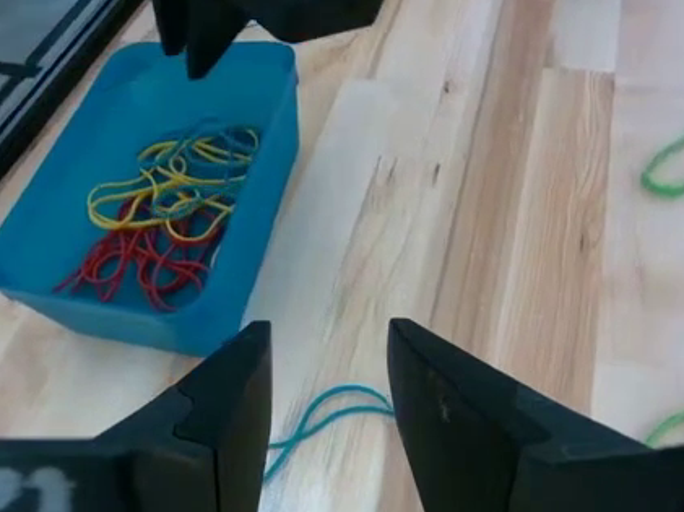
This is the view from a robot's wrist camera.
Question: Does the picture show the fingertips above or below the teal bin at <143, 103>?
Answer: below

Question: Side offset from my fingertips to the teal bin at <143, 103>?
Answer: left 4.4 in

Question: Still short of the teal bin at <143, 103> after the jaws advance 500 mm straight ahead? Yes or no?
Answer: no

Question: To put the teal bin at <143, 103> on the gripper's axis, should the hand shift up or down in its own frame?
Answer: up

